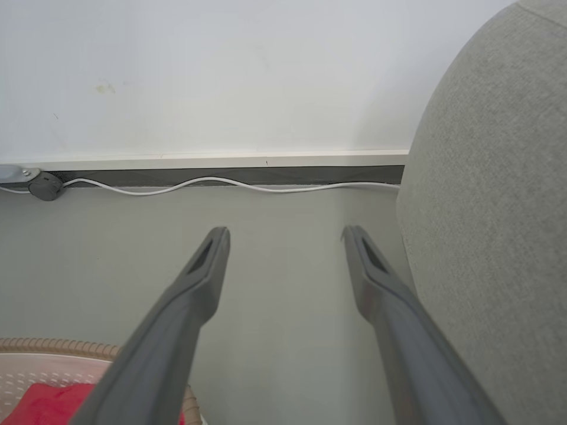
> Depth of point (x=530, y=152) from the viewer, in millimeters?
134 mm
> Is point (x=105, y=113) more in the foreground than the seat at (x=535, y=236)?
No
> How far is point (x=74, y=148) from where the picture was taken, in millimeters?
504 mm
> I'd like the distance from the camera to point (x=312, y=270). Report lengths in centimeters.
38.7 cm
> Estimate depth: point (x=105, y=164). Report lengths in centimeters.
51.4 cm
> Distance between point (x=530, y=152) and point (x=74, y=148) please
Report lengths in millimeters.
616 mm
